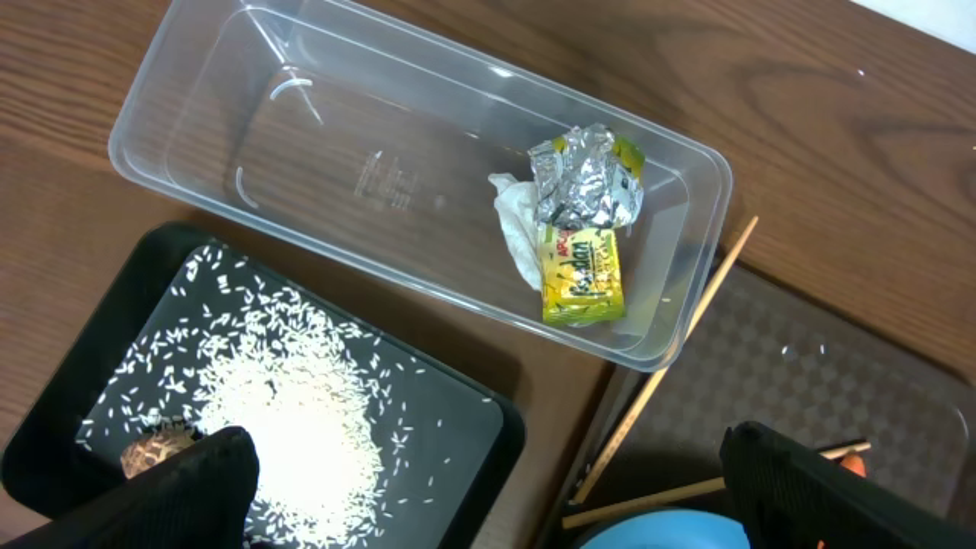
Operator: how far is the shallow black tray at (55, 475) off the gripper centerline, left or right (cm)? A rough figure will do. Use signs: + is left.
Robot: +28
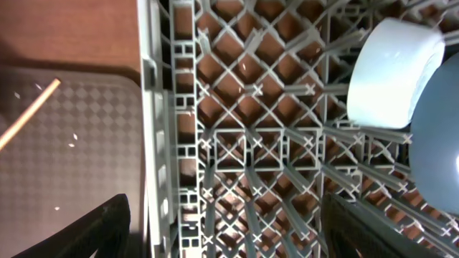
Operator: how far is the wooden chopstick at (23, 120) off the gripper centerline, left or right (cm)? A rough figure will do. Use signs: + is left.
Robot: +28
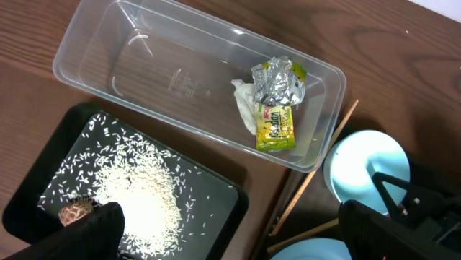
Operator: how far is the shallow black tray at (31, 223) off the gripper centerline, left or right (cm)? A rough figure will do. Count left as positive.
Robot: +27
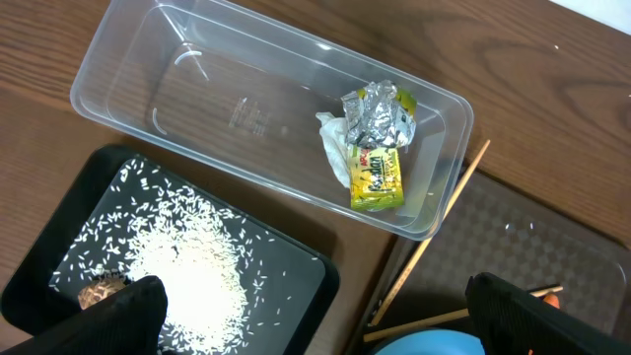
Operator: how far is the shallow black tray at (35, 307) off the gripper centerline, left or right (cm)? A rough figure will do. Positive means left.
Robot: +28
